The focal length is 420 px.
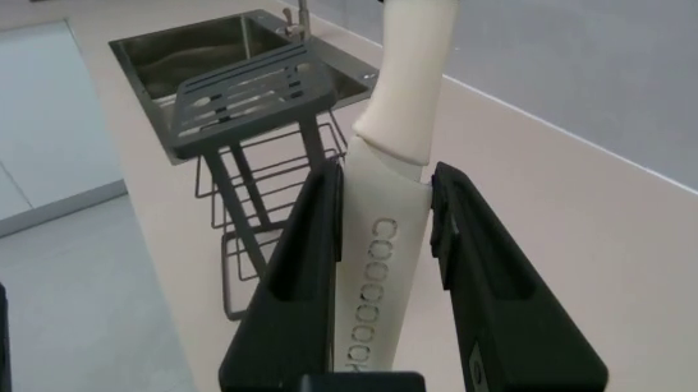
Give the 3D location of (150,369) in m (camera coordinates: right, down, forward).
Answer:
(-0.540, 0.472, 1.154)

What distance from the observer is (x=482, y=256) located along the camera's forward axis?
0.088 m

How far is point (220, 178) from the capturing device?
1.008 ft

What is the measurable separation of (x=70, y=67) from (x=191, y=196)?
122.3 cm

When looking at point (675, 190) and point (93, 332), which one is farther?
point (93, 332)

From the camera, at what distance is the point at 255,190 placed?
17.57 inches

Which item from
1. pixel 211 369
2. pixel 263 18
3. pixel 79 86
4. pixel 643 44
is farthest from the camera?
pixel 79 86

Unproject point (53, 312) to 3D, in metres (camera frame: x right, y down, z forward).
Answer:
(-0.931, 0.366, 1.338)

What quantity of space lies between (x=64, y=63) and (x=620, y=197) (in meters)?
1.595

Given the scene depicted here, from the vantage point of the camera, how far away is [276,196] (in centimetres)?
48.3

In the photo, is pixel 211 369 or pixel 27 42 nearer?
pixel 211 369

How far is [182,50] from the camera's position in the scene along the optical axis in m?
1.013

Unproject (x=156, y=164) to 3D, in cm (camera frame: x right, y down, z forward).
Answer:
(-25.6, -4.3, 56.1)

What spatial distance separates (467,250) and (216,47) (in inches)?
42.75

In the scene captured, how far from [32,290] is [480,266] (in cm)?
174.3

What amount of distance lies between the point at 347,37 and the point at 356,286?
2.870 ft

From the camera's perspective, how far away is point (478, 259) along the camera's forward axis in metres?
0.085

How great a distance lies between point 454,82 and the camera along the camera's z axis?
664 mm

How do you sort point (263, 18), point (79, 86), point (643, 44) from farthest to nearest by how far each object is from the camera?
point (79, 86)
point (263, 18)
point (643, 44)

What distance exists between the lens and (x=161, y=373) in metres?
1.144

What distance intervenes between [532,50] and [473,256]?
2.084 ft

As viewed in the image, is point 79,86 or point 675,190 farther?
point 79,86

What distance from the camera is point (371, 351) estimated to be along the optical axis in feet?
0.445
